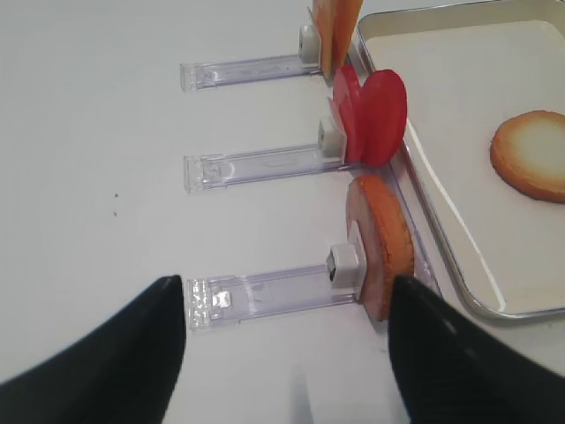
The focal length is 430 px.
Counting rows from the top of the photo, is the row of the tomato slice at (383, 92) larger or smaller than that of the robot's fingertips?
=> smaller
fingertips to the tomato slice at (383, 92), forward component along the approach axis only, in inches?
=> approx. 10.3 inches
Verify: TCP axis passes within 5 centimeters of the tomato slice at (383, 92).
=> nope
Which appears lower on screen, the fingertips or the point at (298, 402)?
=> the point at (298, 402)
